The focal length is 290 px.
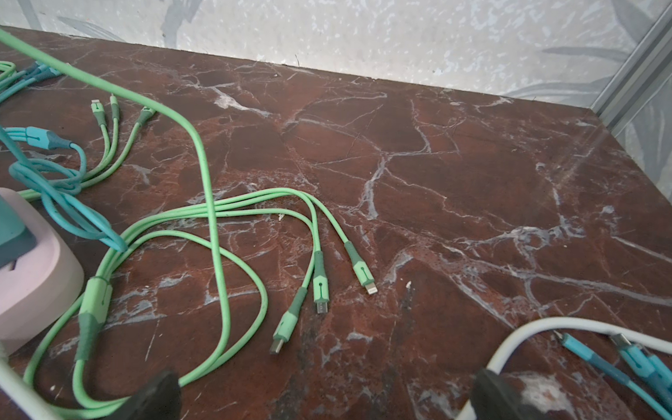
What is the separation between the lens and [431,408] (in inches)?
6.06

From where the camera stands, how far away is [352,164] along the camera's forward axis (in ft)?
0.892

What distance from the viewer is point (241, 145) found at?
27.4 centimetres

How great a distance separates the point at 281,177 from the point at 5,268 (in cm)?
17.2

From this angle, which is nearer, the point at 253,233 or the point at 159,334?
the point at 159,334

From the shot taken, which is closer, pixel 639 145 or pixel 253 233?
pixel 253 233

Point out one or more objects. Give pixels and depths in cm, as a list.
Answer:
- pink socket (5, 295): 13.3 cm

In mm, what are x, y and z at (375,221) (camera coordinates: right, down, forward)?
(30, 9, 231)

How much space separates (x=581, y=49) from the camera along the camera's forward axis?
38.0 centimetres

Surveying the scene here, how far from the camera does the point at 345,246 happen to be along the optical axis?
0.208 meters

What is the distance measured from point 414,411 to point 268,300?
0.097 metres

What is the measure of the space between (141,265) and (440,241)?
20.8 cm

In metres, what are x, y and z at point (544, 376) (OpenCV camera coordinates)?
(0.118, 0.088, 0.171)

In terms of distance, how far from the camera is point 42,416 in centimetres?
11.8

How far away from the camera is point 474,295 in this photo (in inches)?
7.85

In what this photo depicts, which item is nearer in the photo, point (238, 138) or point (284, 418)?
point (284, 418)

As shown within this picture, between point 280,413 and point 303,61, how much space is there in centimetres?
40.0

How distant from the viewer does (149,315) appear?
6.50 inches
